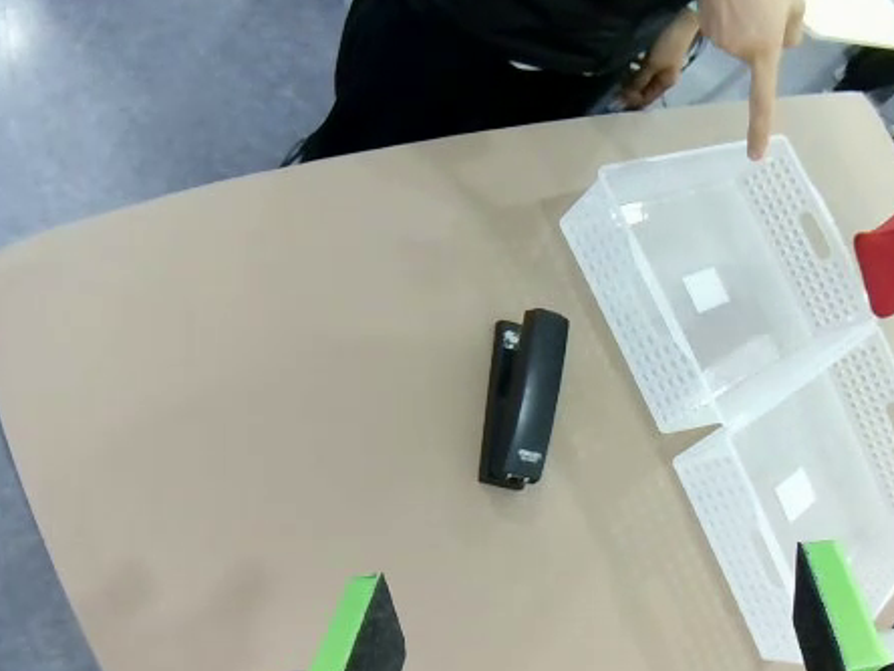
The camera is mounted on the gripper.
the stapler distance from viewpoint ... 0.462 m
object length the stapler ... 0.117 m
